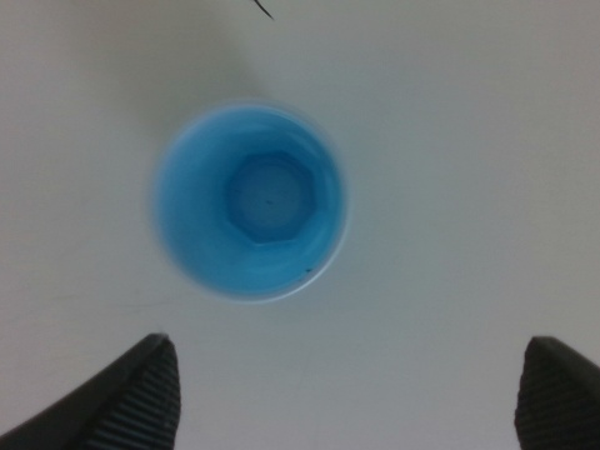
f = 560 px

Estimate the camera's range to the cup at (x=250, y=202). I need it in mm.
Approximately 277 millimetres.

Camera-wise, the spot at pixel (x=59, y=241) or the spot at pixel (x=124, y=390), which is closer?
The spot at pixel (x=124, y=390).

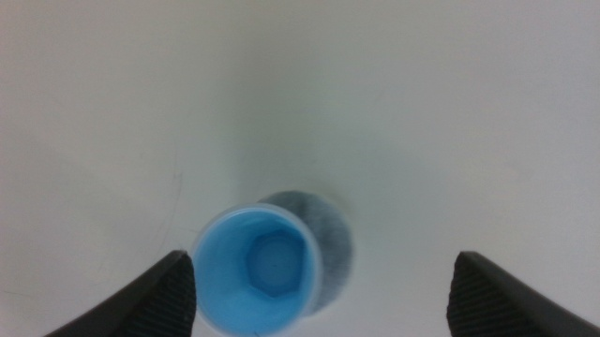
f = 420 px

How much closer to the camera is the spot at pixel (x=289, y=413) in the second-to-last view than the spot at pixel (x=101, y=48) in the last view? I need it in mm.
54 millimetres.

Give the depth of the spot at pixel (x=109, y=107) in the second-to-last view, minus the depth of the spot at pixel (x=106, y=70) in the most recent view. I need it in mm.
-53 millimetres.

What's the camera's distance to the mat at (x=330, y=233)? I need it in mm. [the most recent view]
Approximately 288 millimetres.

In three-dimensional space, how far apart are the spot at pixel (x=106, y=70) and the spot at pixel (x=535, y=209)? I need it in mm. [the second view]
Approximately 326 millimetres.

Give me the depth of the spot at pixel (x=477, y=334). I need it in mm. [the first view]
Approximately 277 millimetres.

